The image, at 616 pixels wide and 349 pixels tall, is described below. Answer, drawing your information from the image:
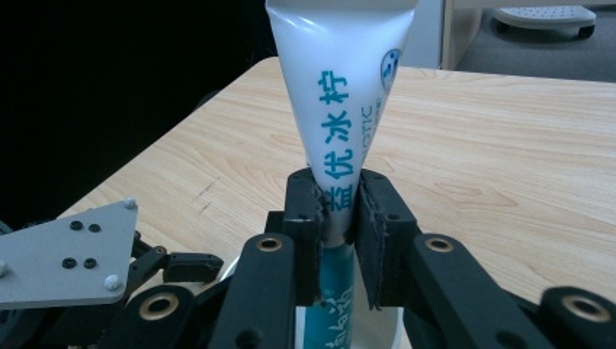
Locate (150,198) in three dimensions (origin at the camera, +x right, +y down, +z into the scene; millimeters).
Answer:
(-173, 27, 346)

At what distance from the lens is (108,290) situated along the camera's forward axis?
12.7 centimetres

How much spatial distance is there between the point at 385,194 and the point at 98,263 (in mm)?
124

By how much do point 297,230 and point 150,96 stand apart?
1573mm

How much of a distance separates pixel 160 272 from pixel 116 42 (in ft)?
4.320

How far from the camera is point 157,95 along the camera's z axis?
1.455 m

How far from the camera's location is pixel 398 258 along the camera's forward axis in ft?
0.248

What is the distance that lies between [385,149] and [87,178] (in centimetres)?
139.4

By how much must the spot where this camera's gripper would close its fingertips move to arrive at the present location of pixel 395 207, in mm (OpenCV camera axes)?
(14, 2, -32)

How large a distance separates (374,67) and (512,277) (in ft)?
0.646

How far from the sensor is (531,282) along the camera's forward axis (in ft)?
0.648

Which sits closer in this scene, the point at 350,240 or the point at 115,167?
the point at 350,240

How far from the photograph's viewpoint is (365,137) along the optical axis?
82mm

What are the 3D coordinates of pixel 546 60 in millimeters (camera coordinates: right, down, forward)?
(1026, -487, 1341)

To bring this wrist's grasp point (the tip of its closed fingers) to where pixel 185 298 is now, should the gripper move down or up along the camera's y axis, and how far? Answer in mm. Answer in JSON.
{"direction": "down", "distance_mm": 16}

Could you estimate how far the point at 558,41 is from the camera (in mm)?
1420

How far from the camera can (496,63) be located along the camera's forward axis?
4.665 feet

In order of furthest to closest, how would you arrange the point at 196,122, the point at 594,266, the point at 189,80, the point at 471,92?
1. the point at 189,80
2. the point at 196,122
3. the point at 471,92
4. the point at 594,266

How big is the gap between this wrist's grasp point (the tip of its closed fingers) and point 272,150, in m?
0.253

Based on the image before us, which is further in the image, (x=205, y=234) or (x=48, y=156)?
(x=48, y=156)

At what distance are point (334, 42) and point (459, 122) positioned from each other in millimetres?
290

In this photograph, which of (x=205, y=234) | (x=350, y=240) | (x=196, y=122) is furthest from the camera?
(x=196, y=122)

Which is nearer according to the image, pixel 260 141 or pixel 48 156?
pixel 260 141

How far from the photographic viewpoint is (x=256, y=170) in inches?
13.31

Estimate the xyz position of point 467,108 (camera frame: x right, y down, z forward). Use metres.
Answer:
(0.168, -0.069, 0.332)

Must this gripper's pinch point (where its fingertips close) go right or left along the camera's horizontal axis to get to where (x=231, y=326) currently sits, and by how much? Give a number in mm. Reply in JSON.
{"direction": "left", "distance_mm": 21}

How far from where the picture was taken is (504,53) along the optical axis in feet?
4.794
